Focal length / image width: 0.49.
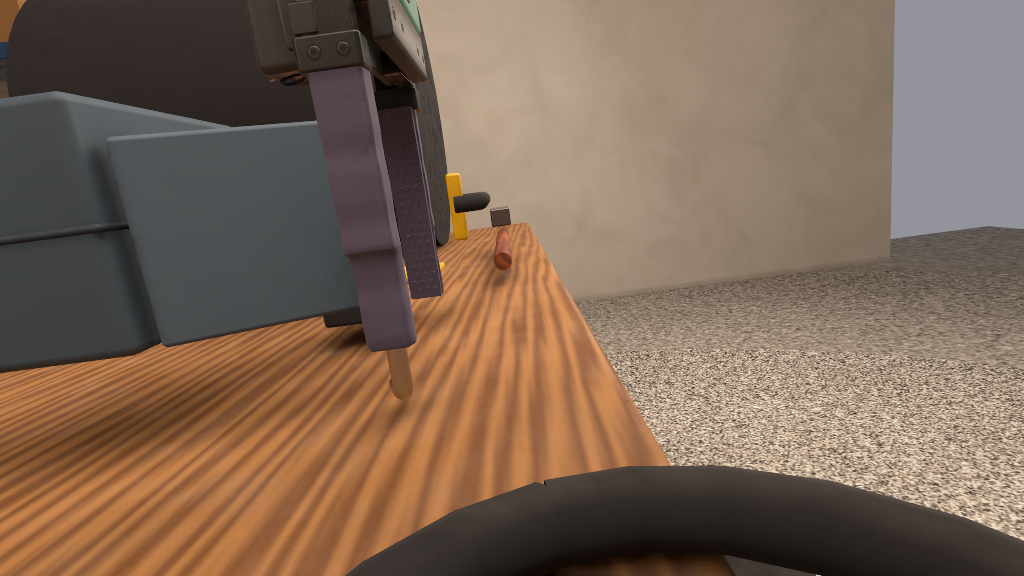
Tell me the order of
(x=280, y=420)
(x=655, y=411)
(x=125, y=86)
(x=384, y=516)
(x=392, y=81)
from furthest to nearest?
(x=655, y=411) > (x=125, y=86) > (x=280, y=420) > (x=384, y=516) > (x=392, y=81)

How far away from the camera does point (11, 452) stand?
45.5cm

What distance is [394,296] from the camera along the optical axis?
186 mm

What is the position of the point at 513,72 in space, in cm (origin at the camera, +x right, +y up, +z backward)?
(1.1, 153.1, -364.1)

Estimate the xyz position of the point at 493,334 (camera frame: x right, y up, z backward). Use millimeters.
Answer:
(-22, -56, -615)

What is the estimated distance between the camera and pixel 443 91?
3.660 metres

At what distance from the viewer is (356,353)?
61.3cm

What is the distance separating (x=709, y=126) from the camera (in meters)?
3.737

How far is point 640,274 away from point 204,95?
3259 mm

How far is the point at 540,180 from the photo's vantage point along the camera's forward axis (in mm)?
3796

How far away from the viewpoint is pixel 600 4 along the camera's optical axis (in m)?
3.561

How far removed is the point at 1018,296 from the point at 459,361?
3.629m

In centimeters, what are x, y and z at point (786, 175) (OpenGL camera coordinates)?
(204.4, 83.8, -381.7)

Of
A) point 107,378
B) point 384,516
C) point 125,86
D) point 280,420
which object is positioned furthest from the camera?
point 125,86

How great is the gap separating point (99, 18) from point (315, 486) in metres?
1.455

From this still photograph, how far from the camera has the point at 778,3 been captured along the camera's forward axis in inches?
140.86

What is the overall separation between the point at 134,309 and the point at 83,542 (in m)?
0.148

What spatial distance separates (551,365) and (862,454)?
5.269 feet

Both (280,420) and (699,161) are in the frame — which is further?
(699,161)

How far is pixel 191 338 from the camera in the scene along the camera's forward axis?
37.8cm

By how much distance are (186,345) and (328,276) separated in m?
0.507

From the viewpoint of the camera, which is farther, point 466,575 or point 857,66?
point 857,66

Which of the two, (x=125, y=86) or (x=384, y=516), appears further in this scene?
(x=125, y=86)
